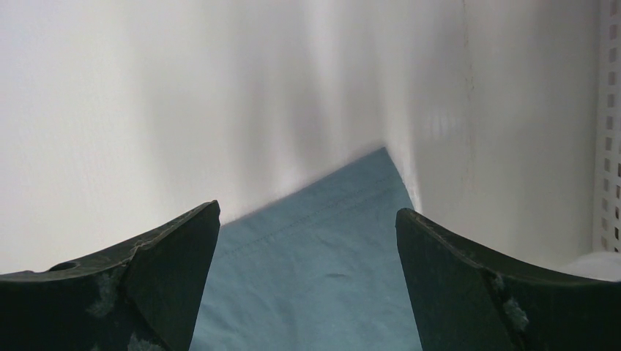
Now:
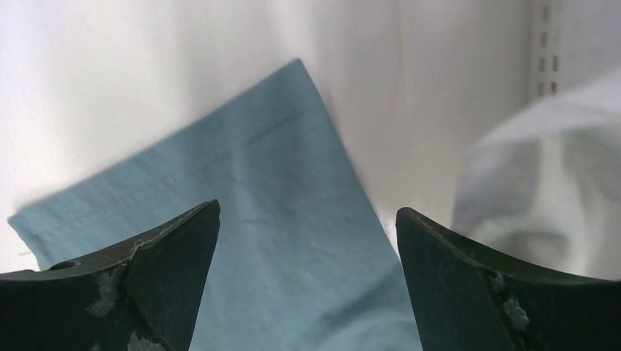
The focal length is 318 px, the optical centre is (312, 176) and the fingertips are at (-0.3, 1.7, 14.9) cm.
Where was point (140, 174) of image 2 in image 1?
[248, 232]
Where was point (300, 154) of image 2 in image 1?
[381, 225]
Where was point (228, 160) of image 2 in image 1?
[320, 225]
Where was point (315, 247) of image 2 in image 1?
[389, 301]
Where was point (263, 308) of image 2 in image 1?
[340, 349]
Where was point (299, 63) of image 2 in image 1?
[384, 151]
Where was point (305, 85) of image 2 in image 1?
[389, 169]
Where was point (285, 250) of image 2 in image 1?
[363, 302]
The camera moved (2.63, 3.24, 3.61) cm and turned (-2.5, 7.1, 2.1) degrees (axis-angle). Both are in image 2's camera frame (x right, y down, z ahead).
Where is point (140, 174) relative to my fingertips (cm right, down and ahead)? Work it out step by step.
Match in image 1: (248, 232)
Lens distortion: small
With the camera's turn undone = (248, 232) rotated by (2.5, -7.1, -2.1) degrees = (208, 222)
Parallax in x = 208 - 140 = 68 px
Pixels from centre = 208 - 312 = -104 px
Depth = (focal length * move right - pixels from centre * move ahead) / parallax = (318 * 2.63 - (-104) * 3.61) / 68 = (836.34 - (-375.44)) / 68 = 1211.78 / 68 = 17.8 cm
Right of the camera = (x - centre x) * depth / focal length = (140 - 312) * 17.8 / 318 = -9.6 cm
Down from the camera = (y - centre y) * depth / focal length = (174 - 176) * 17.8 / 318 = -0.1 cm
Offset = (right, down, depth) - fingertips = (-9.6, -0.1, 17.8) - (-0.3, 1.7, 14.9) = (-9.3, -1.8, 2.9) cm
Between the fingers? no
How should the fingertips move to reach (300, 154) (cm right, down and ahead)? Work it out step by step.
Match in image 1: (381, 225)
Lens distortion: small
With the camera's turn undone = (381, 225) rotated by (2.5, -7.1, -2.1) degrees = (342, 208)
Parallax in y = 208 - 154 = 54 px
Pixels from centre = 208 - 176 = 32 px
Depth = (focal length * move down - pixels from centre * move ahead) / parallax = (318 * 3.24 - 32 * 3.61) / 54 = (1030.32 - 115.52) / 54 = 914.8 / 54 = 16.9 cm
Right of the camera = (x - centre x) * depth / focal length = (300 - 312) * 16.9 / 318 = -0.6 cm
Down from the camera = (y - centre y) * depth / focal length = (154 - 176) * 16.9 / 318 = -1.2 cm
Offset = (right, down, depth) - fingertips = (-0.6, -1.2, 16.9) - (-0.3, 1.7, 14.9) = (-0.3, -2.9, 2.0) cm
Between the fingers? no
